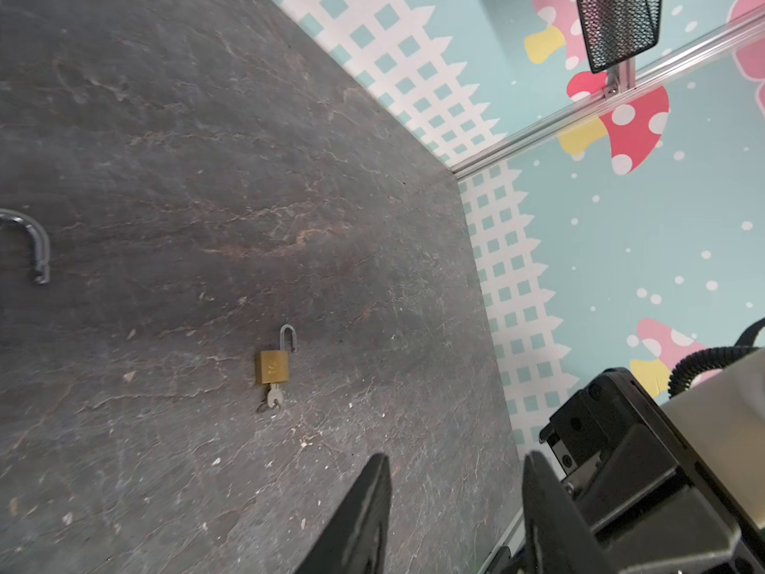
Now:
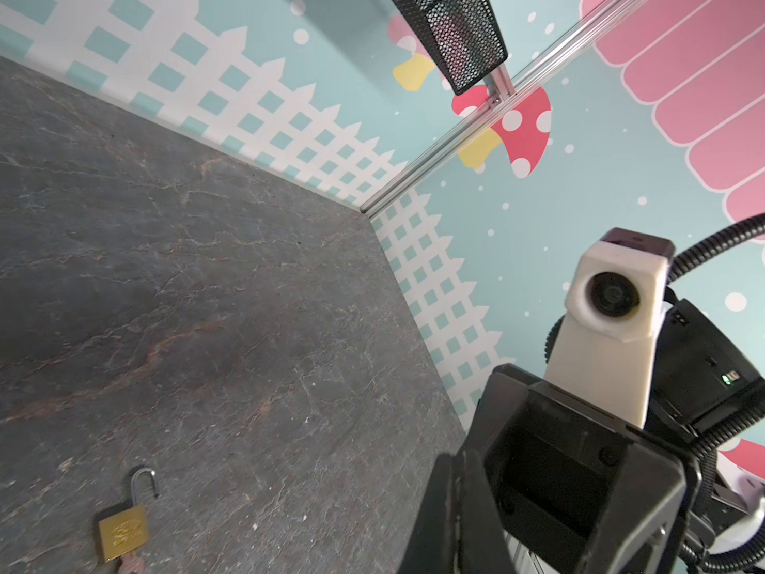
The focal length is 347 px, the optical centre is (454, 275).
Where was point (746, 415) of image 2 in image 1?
moved
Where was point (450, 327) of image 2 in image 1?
[511, 302]
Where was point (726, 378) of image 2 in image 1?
moved
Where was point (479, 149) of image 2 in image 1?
[581, 137]
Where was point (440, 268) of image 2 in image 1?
[514, 244]
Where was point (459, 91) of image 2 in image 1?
[595, 70]
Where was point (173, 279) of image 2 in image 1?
[317, 181]
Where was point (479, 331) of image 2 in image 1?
[540, 314]
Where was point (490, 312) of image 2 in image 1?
[555, 299]
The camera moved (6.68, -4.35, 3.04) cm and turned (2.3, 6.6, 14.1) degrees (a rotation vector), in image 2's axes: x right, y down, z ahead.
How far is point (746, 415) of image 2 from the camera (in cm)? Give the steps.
Match in image 1: it moved, so can't triangulate
Estimated depth ≈ 18.4 cm
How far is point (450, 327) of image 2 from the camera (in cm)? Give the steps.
Match in image 1: (511, 302)
Lens distortion: small
Without the rotation = (511, 302) rotated by (-2.3, -6.6, -14.1) degrees = (478, 306)
Parallax in x = 478 − 450 = 28 px
Pixels from centre = 478 − 454 = 24 px
Depth = (focal length × move right − pixels from centre × move ahead) ÷ parallax = (347 × 6.68 − 24 × 3.04) ÷ 28 = (2317.96 − 72.96) ÷ 28 = 2245 ÷ 28 = 80.2 cm
